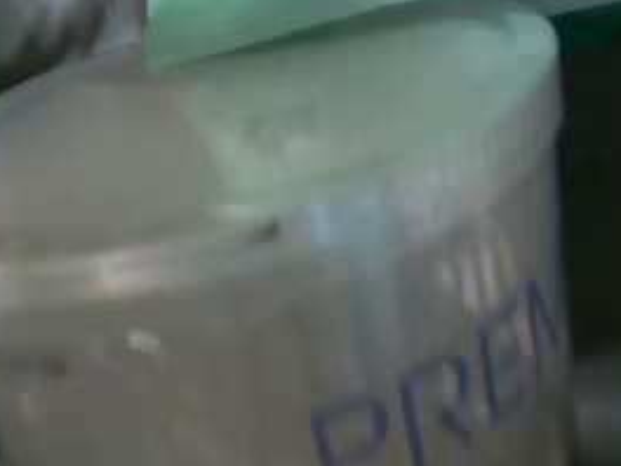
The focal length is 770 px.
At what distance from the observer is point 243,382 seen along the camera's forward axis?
0.236 feet

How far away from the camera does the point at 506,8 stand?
11.2 centimetres

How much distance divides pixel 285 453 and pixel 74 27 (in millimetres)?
90

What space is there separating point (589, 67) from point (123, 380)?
0.287 ft

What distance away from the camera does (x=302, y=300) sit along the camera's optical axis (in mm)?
70

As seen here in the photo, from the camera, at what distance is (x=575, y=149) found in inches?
4.96

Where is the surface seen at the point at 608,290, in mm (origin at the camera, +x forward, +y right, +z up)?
(136, 53, -10)

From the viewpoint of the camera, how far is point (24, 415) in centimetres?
7.9

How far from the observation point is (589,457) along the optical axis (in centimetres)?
15.0

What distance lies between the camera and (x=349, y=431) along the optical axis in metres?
0.07

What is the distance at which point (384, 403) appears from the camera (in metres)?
0.07

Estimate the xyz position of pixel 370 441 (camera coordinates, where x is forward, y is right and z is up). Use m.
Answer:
(0.075, 0.006, -0.020)

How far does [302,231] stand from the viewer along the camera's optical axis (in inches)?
2.69

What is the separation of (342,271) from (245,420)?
1.7 cm

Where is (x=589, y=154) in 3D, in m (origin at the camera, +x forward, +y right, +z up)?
(0.126, 0.046, 0.013)
